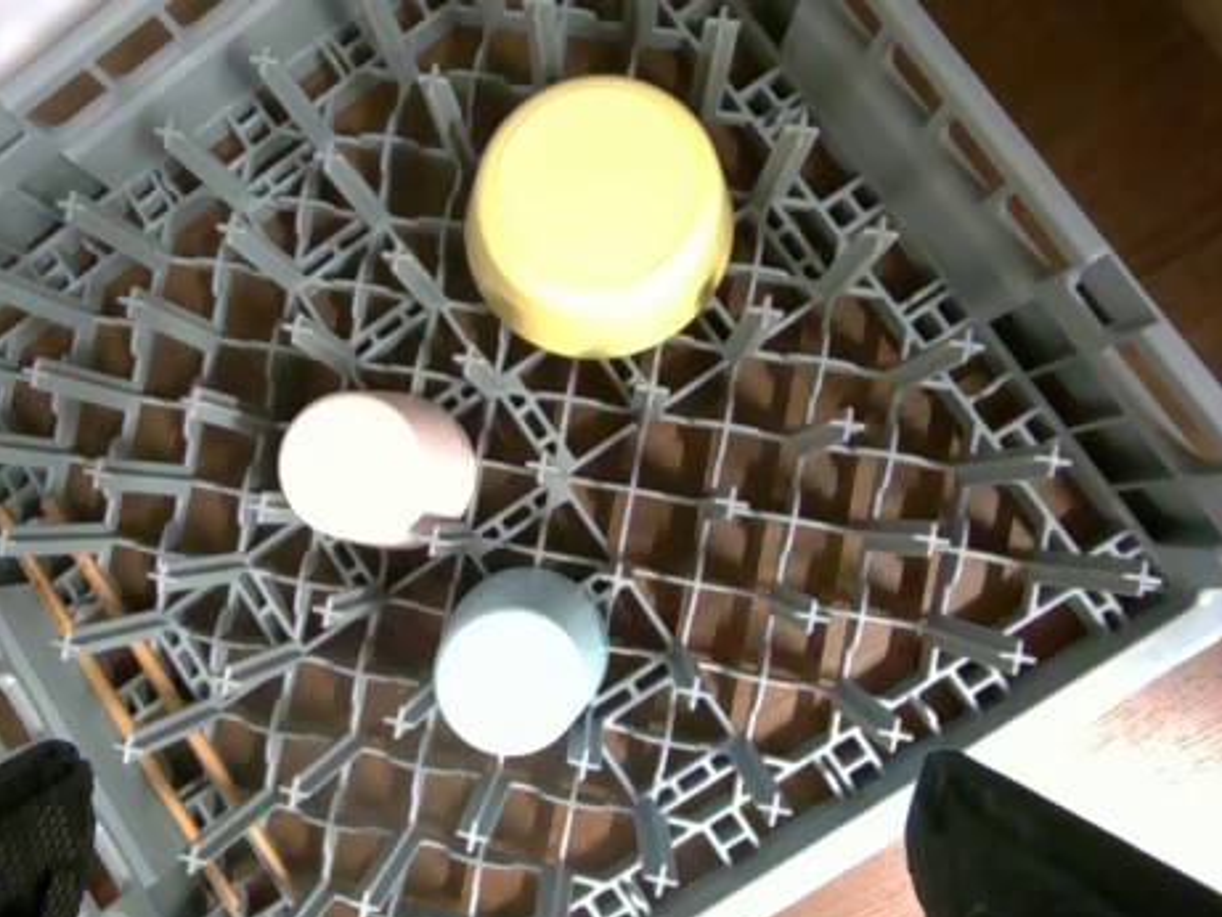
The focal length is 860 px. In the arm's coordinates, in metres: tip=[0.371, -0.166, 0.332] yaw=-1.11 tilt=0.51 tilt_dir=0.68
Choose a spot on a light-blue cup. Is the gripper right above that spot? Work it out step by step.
Light-blue cup: at (523, 650)
Going straight down, the gripper lands at: (575, 601)
Error right in the image ≈ -0.019 m
Error up in the image ≈ -0.016 m
Image right, in the arm's axes = (cos(yaw), sin(yaw)) = (cos(-1.11), sin(-1.11)) = (0.445, -0.896)
Image up, in the arm's axes = (-sin(yaw), cos(yaw)) = (0.896, 0.445)
Move = error right * image right + error up * image up = -0.019 * (0.445, -0.896) + (-0.016) * (0.896, 0.445) = (-0.023, 0.010) m
Goal = tip + move = (0.371, -0.166) + (-0.023, 0.010) = (0.348, -0.156) m
Length of the move = sqrt((-0.023)^2 + 0.010^2) = 0.025 m
Lined up (within 0.02 m)? 0.025 >= 0.02, so no
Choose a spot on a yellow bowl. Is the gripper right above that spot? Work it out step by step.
Yellow bowl: at (600, 213)
Going straight down, the gripper lands at: (575, 601)
Error right in the image ≈ 0.010 m
Error up in the image ≈ 0.157 m
Image right, in the arm's axes = (cos(yaw), sin(yaw)) = (cos(-1.11), sin(-1.11)) = (0.445, -0.896)
Image up, in the arm's axes = (-sin(yaw), cos(yaw)) = (0.896, 0.445)
Move = error right * image right + error up * image up = 0.010 * (0.445, -0.896) + 0.157 * (0.896, 0.445) = (0.145, 0.061) m
Goal = tip + move = (0.371, -0.166) + (0.145, 0.061) = (0.516, -0.105) m
Length of the move = sqrt(0.145^2 + 0.061^2) = 0.157 m
Lined up (within 0.02 m)? 0.157 >= 0.02, so no
